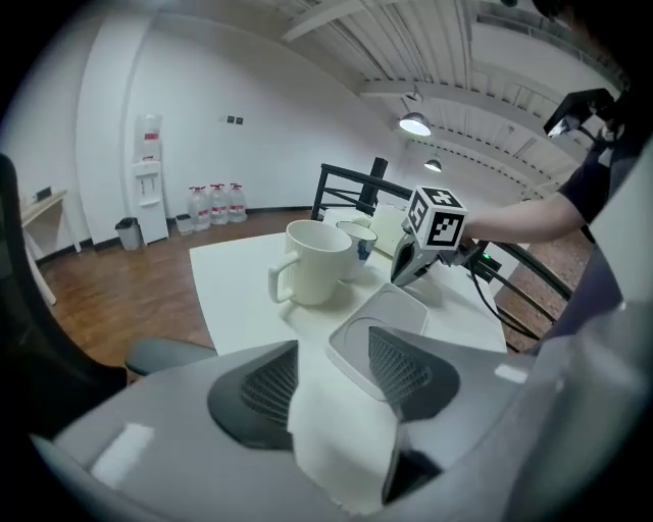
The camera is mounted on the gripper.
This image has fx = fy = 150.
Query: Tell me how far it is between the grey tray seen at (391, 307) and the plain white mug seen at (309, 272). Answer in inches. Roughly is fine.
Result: 6 inches
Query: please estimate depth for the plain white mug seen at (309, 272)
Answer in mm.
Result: 172 millimeters
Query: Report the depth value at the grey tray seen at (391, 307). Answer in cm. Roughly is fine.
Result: 22 centimeters
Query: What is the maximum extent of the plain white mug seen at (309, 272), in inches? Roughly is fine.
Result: 4 inches
